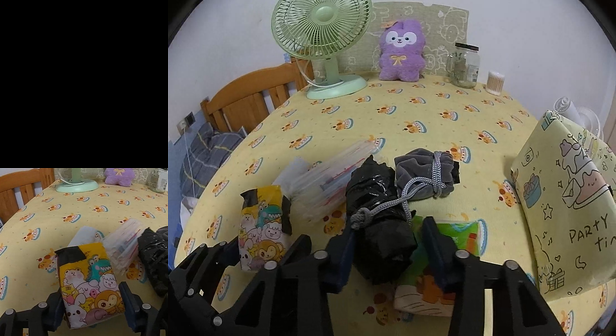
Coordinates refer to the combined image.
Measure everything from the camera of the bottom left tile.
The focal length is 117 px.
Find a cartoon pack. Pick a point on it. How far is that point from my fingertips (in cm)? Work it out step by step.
Where the fingertips would meet: pixel (93, 283), depth ~ 13.1 cm
Cartoon pack: pixel (90, 283), depth ~ 9.3 cm
Ahead = object depth - fingertip depth = 9.3 - 13.1 = -3.8 cm
Right of the fingertips ~ -0.2 cm
Down from the fingertips ~ -1.0 cm
Distance = sqrt(ahead**2 + right**2 + down**2) = sqrt((-3.8)**2 + (-0.2)**2 + (-1.0)**2) = 3.9 cm
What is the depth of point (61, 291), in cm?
8.9
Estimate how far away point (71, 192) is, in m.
0.362
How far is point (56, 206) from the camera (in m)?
0.275
